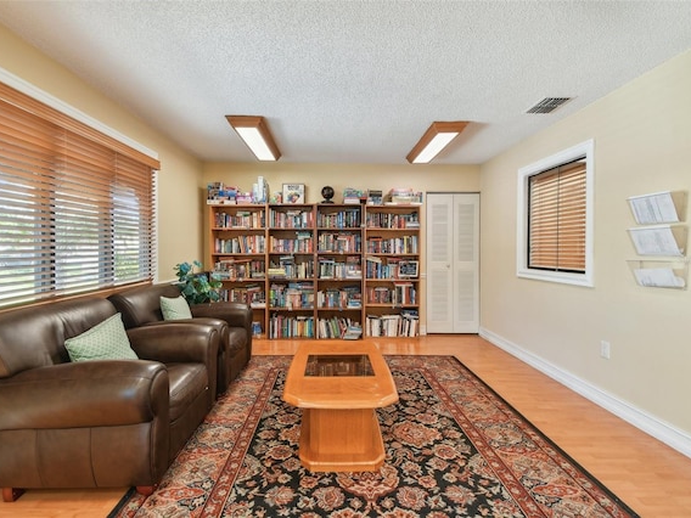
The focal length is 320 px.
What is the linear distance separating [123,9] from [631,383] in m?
3.98

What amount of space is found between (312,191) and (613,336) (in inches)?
143

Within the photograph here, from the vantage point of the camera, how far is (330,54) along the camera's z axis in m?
2.01

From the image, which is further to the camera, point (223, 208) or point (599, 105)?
point (223, 208)

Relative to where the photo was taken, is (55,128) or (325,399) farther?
(55,128)

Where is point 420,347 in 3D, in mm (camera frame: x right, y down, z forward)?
(937, 1119, 4061)

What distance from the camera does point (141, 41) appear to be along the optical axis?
184 cm

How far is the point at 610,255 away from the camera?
258 cm

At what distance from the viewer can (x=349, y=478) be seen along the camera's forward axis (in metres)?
1.69

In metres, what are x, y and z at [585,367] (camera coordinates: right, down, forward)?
(2.04, 0.93, 2.78)

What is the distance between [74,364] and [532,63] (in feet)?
10.5

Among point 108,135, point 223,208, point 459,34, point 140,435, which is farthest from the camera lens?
point 223,208

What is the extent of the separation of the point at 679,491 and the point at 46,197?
13.0ft

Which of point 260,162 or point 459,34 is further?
point 260,162

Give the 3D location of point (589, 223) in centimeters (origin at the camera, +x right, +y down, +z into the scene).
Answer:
(205, -30, 276)

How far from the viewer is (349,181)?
461cm

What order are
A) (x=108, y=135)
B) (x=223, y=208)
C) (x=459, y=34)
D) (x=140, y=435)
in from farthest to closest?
(x=223, y=208) → (x=108, y=135) → (x=459, y=34) → (x=140, y=435)

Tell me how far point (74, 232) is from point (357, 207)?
318 cm

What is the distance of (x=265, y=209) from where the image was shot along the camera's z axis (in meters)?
4.29

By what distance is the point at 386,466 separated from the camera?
5.88 feet

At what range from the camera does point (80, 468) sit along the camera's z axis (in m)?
1.44

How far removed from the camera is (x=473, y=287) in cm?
469

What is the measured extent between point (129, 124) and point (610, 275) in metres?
4.26
